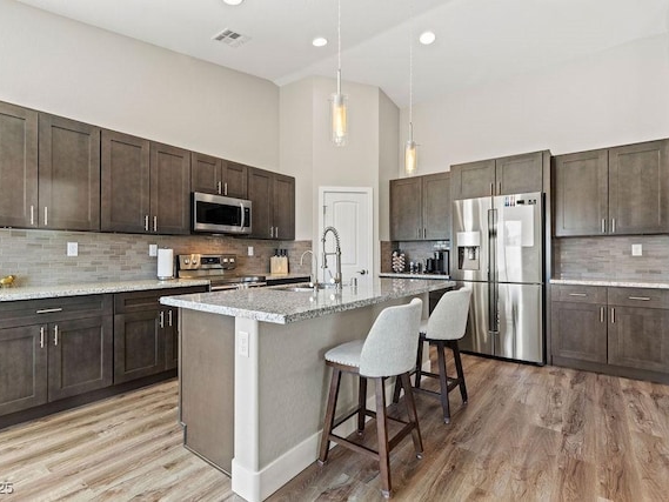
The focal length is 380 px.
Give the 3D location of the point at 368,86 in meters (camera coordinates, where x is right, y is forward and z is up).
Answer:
(0.48, 5.35, 2.32)

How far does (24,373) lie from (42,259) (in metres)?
1.06

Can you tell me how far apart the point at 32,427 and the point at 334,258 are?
363 cm

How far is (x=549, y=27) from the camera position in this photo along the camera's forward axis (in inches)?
160

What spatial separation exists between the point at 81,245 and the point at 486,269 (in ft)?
13.9

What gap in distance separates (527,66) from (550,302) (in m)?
2.93

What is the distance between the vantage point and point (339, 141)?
100 inches

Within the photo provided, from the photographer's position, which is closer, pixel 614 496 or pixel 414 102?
pixel 614 496

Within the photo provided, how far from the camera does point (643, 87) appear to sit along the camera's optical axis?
13.9 ft

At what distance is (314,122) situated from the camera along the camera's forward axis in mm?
5235

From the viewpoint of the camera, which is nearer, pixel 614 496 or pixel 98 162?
pixel 614 496

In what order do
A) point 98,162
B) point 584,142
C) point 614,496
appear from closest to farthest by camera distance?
point 614,496, point 98,162, point 584,142

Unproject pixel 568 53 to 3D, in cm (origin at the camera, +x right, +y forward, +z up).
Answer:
(273, 452, 231)

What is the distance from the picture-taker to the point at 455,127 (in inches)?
218

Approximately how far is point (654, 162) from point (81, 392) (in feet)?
18.3

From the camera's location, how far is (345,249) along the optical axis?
17.4 feet

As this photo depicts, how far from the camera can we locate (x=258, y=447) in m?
1.82

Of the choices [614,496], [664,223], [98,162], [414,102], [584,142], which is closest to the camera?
[614,496]

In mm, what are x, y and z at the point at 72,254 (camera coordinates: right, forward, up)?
(-2380, 3362, -31)

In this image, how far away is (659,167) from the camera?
3847 millimetres

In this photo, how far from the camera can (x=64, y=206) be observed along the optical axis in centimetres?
301

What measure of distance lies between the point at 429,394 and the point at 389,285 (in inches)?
33.9

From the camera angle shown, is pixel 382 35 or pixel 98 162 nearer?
pixel 98 162
